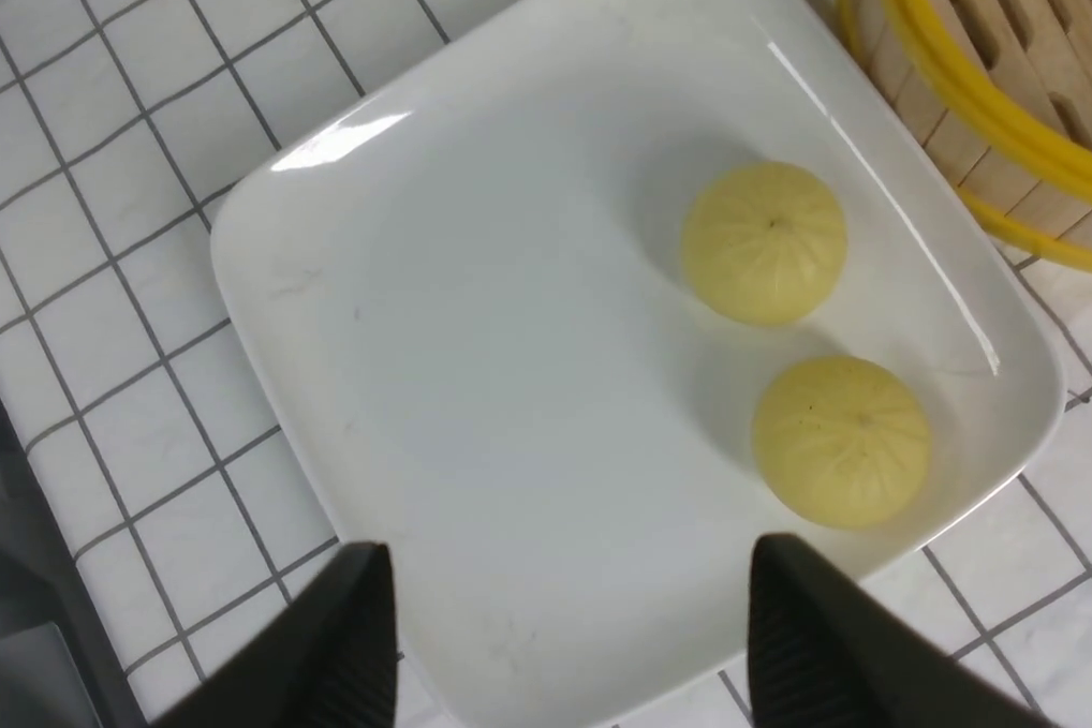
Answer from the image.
gripper aperture needed for the yellow bun at <838, 426> in cm? Number only. -> 5.6
What's the straight distance from the basket at <1024, 50> over to the white plate at <510, 381> in cm? Number only. -> 21.4
Which has more distance from the camera: the white plate or the yellow bun at <838, 426>? -> white plate
